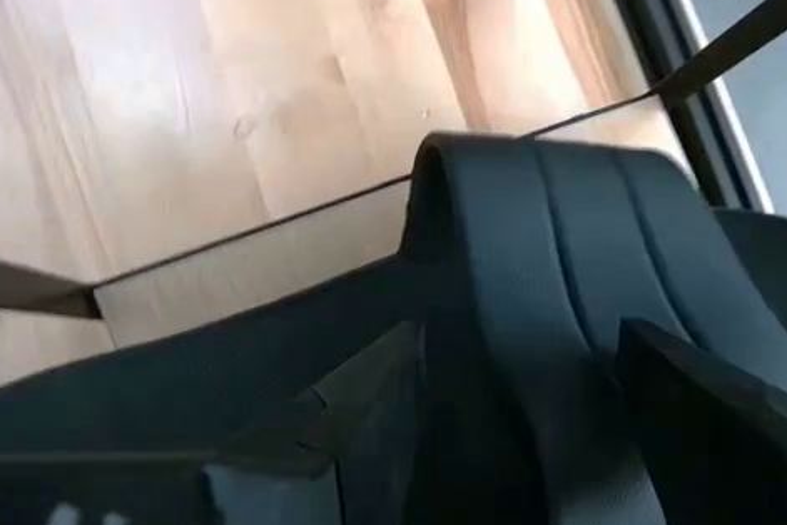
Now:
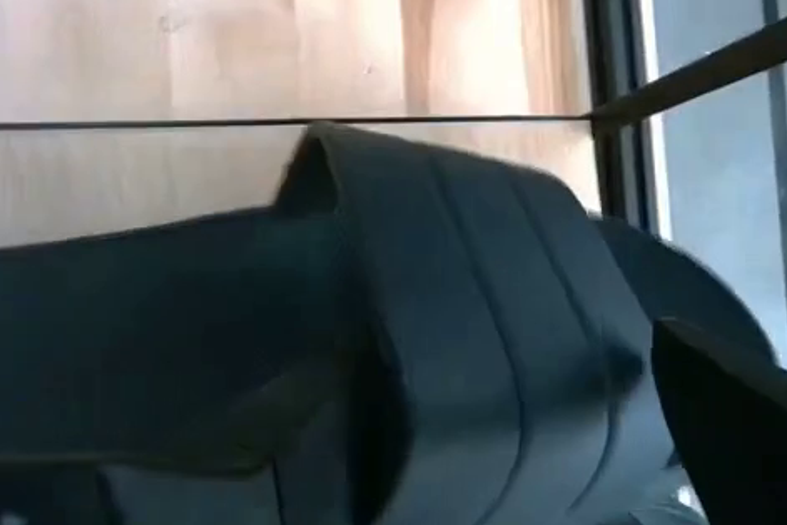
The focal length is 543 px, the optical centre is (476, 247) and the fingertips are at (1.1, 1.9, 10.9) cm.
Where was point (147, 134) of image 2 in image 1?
[264, 235]
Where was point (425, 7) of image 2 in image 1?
[460, 36]
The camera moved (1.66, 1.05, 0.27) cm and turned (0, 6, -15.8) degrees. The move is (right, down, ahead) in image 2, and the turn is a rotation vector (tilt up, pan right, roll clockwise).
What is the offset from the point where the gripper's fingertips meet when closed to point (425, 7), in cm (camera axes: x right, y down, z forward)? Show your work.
Match in image 1: (460, 36)
Lens distortion: small
Corrected for the turn = (460, 36) rotated by (0, -6, 15.8) degrees = (462, 31)
Disparity in x = 462 - 425 = 37 px
Pixels from centre = 462 - 476 = -14 px
Depth = (focal length * move right - pixels from centre * move ahead) / disparity = (543 * 1.66 - (-14) * 0.27) / 37 = (901.38 - (-3.78)) / 37 = 905.16 / 37 = 24.5 cm
Right of the camera = (x - centre x) * depth / focal length = (425 - 476) * 24.5 / 543 = -2.3 cm
Down from the camera = (y - centre y) * depth / focal length = (7 - 247) * 24.5 / 543 = -10.8 cm
From the fingertips = (right, down, depth) - fingertips = (-2.3, -10.8, 24.5) - (1.1, 1.9, 10.9) = (-3.4, -12.7, 13.6) cm
Is that point where the fingertips would close? no
